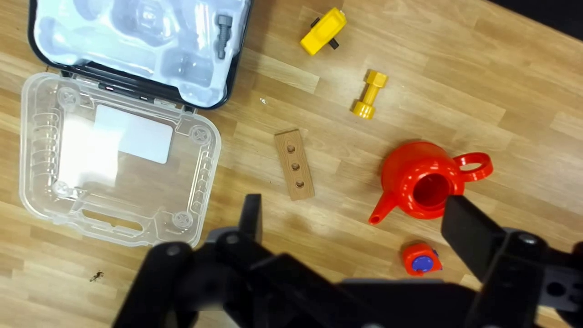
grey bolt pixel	(222, 36)
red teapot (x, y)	(417, 168)
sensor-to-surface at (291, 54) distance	49 cm
